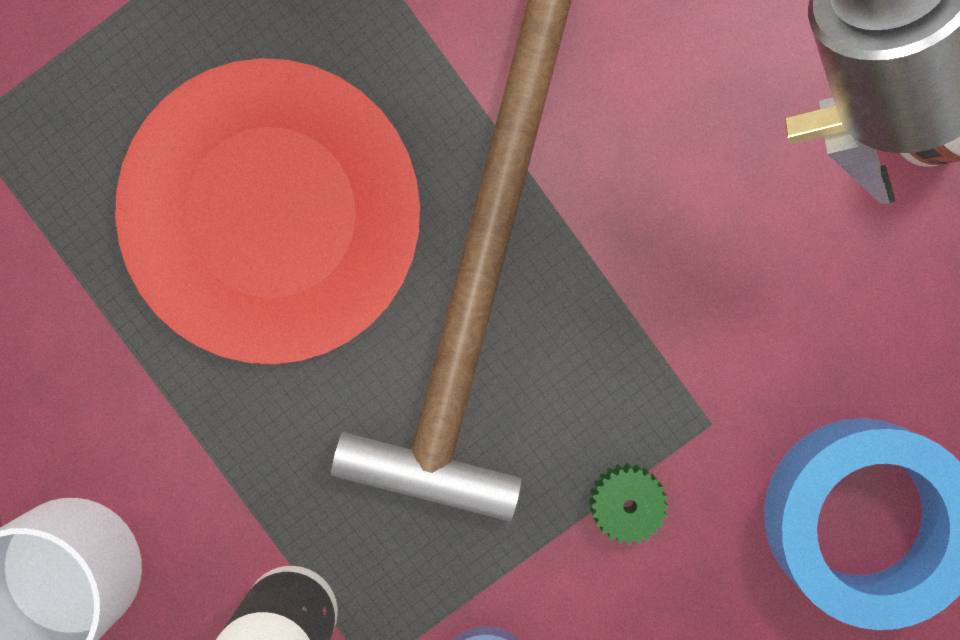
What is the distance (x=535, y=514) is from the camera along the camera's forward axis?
2.660 feet

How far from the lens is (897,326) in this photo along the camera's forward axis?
2.643ft

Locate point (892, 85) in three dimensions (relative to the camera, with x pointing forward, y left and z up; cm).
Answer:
(51.2, -15.8, 9.0)

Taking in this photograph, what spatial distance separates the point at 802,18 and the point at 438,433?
1.075 feet

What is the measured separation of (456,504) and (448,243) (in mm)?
155

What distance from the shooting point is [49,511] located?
768 millimetres

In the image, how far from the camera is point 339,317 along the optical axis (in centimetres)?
79.3

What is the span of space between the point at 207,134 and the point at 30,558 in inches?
10.91

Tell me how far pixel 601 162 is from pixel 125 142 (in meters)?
0.285

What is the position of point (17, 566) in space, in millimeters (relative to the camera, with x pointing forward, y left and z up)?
(809, 279, -149)

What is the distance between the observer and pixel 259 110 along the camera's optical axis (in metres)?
0.790

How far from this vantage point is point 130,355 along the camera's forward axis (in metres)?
0.806

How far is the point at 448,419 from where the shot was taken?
783 millimetres

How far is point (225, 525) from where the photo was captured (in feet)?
2.662

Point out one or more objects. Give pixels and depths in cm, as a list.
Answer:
- plate (267, 211): 79.7 cm
